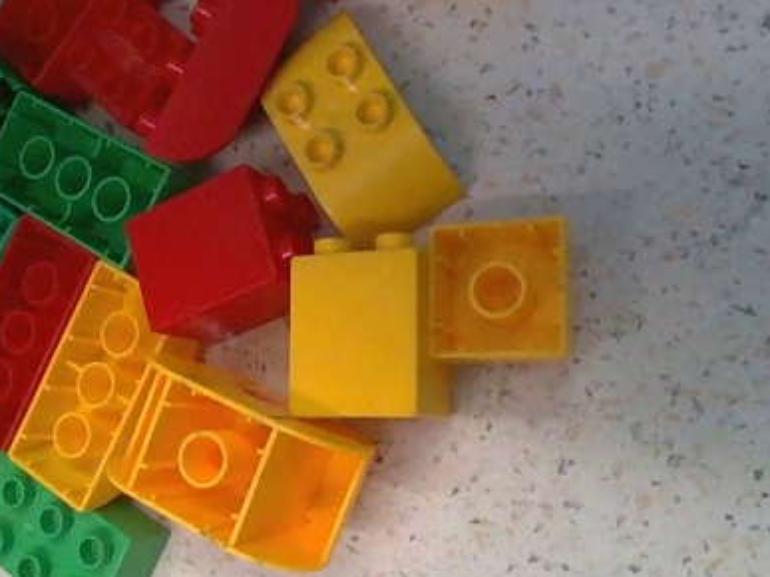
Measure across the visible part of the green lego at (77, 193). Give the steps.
Real size ≈ 3.1 cm
Edge pixels: (60, 229), (107, 135)
Size in pixels = sqrt((107 - 60)^2 + (229 - 135)^2) = 105 px
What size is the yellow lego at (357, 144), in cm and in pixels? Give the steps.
Real size ≈ 5.6 cm
Edge pixels: (296, 52), (414, 229)
Size in pixels = sqrt((414 - 296)^2 + (229 - 52)^2) = 213 px
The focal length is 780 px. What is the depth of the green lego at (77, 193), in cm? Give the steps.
Distance from the camera = focal length * real size / size in pixels = 780 * 3.1 / 105 = 23.0 cm
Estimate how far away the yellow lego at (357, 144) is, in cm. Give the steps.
Distance from the camera = focal length * real size / size in pixels = 780 * 5.6 / 213 = 20.5 cm
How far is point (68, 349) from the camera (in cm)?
22.0
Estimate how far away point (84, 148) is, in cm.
23.1
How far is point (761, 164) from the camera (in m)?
0.180
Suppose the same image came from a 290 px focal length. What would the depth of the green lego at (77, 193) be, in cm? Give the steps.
Distance from the camera = focal length * real size / size in pixels = 290 * 3.1 / 105 = 8.6 cm
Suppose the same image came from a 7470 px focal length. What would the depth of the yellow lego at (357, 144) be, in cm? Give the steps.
Distance from the camera = focal length * real size / size in pixels = 7470 * 5.6 / 213 = 196.4 cm
